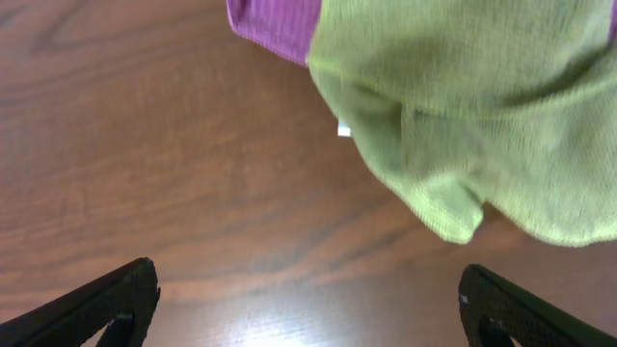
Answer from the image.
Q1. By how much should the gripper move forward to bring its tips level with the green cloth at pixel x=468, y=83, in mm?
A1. Around 83 mm.

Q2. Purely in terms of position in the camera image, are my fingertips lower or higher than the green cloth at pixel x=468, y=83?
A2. Lower.

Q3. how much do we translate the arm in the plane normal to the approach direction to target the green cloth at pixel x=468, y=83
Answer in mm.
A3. Right by 78 mm, up by 48 mm.

